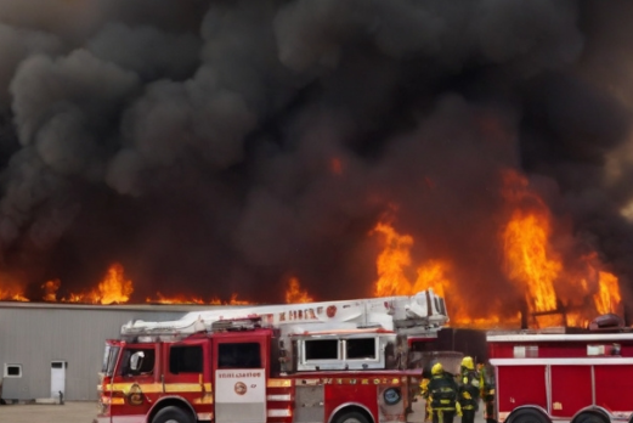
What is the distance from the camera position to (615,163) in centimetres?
4576

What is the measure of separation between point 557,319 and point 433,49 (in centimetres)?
1126

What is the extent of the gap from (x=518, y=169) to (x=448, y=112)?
11.7 feet

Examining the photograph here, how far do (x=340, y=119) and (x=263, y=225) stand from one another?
17.6 feet

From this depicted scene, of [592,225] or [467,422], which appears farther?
[592,225]

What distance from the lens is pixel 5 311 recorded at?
116 ft

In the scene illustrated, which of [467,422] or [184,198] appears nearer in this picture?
[467,422]

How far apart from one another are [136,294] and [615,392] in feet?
102

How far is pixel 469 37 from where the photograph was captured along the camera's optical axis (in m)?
40.5

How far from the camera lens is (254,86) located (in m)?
44.4

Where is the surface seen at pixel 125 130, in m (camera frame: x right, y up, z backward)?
(-8.10, 3.43, -44.39)

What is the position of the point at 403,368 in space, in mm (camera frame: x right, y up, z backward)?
(1682, -3025, -20536)

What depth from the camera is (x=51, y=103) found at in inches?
1724

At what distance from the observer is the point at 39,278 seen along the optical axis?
47471 mm

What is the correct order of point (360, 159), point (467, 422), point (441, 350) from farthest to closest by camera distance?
point (360, 159) → point (441, 350) → point (467, 422)

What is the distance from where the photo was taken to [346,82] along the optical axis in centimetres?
4338

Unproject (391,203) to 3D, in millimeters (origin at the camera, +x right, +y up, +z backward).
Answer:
(2918, 319, -41009)

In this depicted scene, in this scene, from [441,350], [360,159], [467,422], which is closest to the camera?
[467,422]

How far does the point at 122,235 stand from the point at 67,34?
34.8 feet

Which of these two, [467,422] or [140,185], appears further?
[140,185]

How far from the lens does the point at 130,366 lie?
20378 millimetres

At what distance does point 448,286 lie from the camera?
132 feet

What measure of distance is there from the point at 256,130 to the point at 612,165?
15.4 metres
